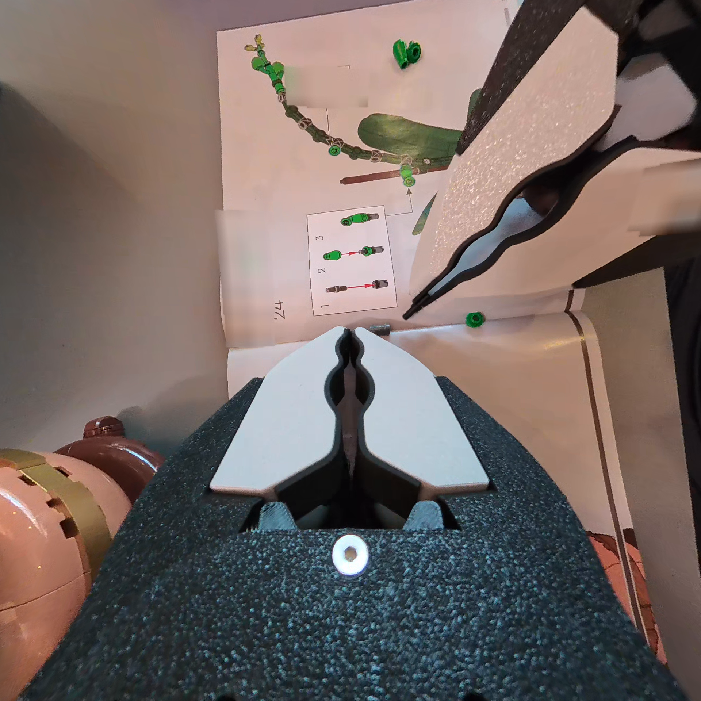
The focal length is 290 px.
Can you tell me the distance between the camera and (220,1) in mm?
181

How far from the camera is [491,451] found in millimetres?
71

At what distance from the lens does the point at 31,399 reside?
154 mm

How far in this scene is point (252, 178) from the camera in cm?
16.4

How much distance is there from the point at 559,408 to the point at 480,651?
12.7 cm

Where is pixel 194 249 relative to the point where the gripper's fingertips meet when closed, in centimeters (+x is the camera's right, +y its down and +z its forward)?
(-8.5, -4.6, 1.6)

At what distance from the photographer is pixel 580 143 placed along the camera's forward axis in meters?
0.09

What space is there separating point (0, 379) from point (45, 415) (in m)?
0.03

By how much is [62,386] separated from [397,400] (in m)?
0.18

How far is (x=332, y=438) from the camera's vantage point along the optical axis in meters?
0.07

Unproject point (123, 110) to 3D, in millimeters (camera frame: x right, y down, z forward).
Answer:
(-135, -143, 175)

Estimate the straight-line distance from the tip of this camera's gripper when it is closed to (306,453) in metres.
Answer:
0.08

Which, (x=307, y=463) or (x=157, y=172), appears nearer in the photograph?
(x=307, y=463)

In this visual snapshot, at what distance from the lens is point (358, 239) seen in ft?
0.51

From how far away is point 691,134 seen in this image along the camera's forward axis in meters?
0.08

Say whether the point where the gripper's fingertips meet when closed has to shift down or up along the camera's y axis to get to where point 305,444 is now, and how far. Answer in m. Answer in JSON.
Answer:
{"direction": "down", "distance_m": 0.032}

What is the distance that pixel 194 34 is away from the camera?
0.588 feet

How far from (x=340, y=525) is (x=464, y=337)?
0.11 metres

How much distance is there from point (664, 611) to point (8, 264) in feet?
1.20

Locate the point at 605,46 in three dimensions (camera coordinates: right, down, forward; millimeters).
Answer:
(65, -78, 75)

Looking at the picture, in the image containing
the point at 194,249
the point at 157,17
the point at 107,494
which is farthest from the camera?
the point at 157,17

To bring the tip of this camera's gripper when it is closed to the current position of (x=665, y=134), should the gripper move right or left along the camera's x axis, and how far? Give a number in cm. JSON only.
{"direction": "right", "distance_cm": 9.1}

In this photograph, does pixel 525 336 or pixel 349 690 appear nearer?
pixel 349 690

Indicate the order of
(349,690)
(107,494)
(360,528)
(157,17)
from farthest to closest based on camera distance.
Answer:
(157,17)
(360,528)
(107,494)
(349,690)

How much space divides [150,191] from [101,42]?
0.362ft

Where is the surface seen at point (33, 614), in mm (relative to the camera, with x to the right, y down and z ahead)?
(-78, 65, 72)

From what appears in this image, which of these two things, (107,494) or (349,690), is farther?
(107,494)
